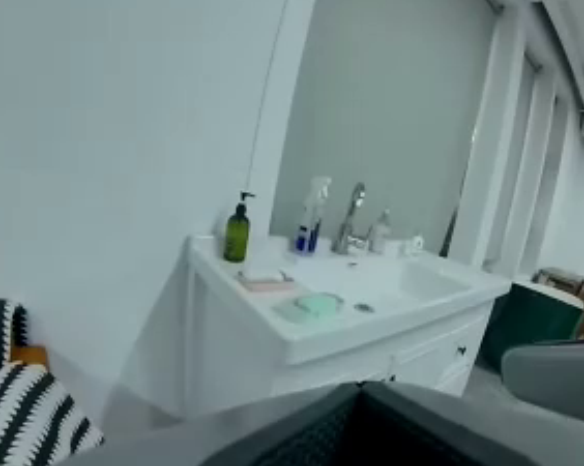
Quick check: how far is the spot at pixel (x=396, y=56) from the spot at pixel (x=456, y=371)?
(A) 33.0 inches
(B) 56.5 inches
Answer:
(B)
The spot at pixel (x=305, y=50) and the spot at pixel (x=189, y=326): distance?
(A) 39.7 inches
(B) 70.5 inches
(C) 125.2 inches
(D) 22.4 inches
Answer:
(A)
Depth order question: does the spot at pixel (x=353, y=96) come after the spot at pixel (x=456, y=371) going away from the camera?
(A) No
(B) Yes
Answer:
(B)
